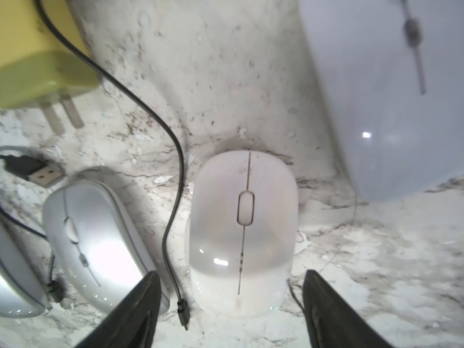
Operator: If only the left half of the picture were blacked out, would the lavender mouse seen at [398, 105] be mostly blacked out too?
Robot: No
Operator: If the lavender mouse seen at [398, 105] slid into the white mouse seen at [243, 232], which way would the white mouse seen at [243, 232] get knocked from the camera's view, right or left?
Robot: Left
